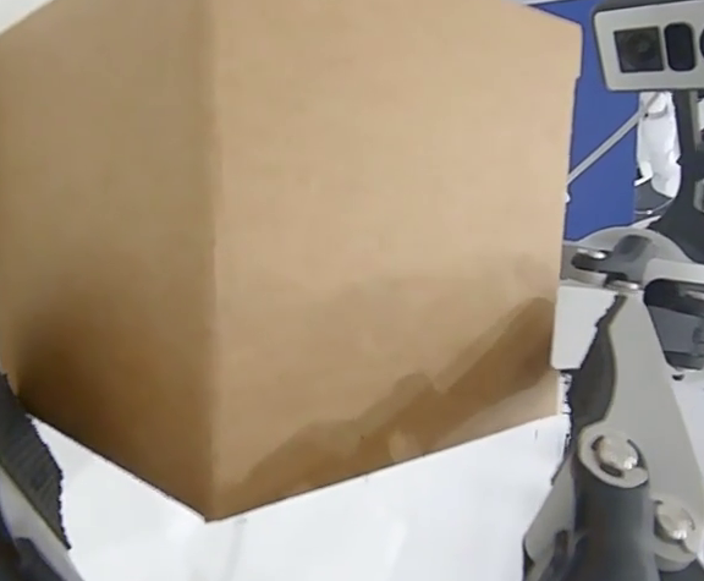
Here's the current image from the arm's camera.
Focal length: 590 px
Quick one: depth of the spot at column 479, row 352 (centimetres)? Just the number.

12.4

Next, the distance between the spot at column 429, row 373 and the spot at column 201, row 494. Answer in centimetres. Just the number.

4.9

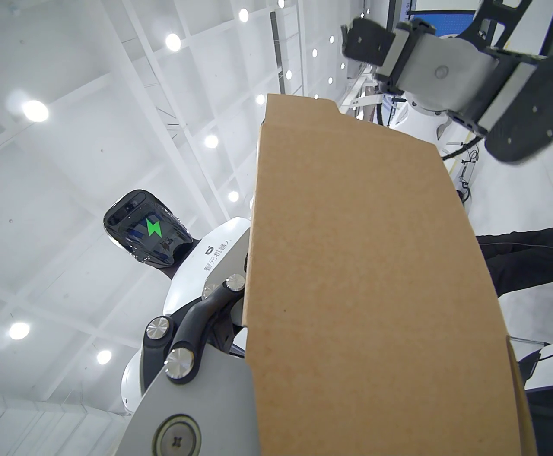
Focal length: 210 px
Quick one: depth of the spot at column 52, row 112 (centimetres)? Just the number.

262.9

Next, the distance between the spot at column 139, row 12 and the spot at column 38, row 265. Answer in centimetres. Just the number.

417.9

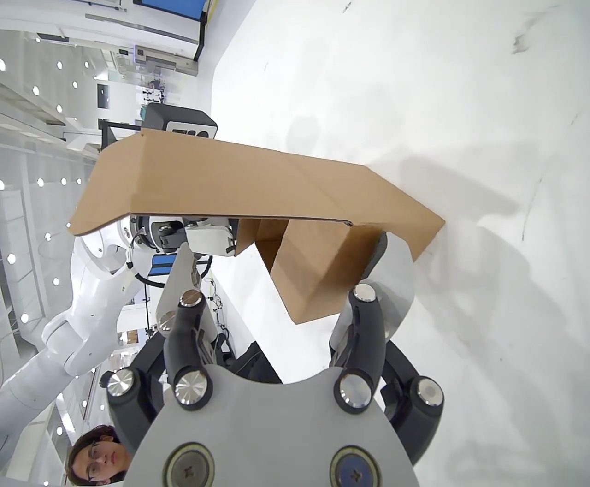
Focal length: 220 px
Quick one: depth of the spot at column 506, row 313 (centimetres)? Just the number.

10.2

Next, the distance between the spot at column 341, row 74 and the spot at column 476, row 272. Answer in centimetres. Just the number.

19.7

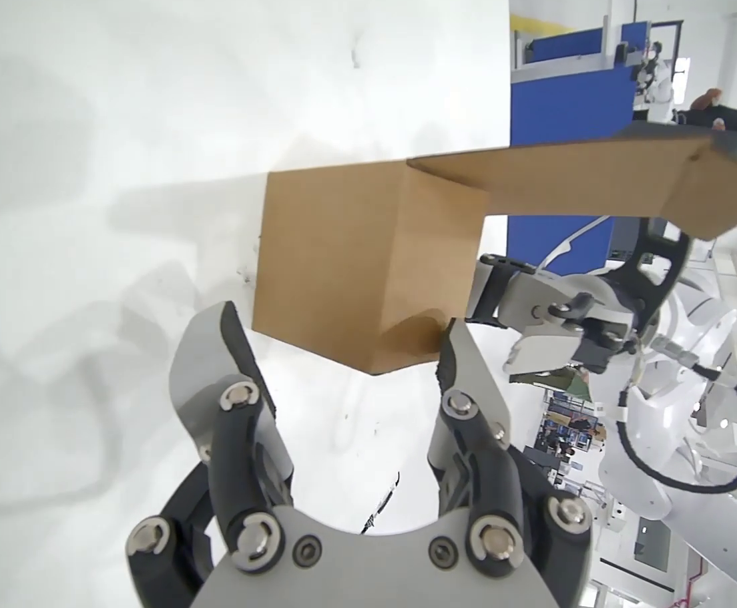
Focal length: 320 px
Quick one: depth of the spot at column 345, row 404 (centimetres)? Just the number.

24.5

Next, the distance between the spot at column 515, row 368 and the spot at column 345, row 404. Answer in centimetres. Just the number.

13.9

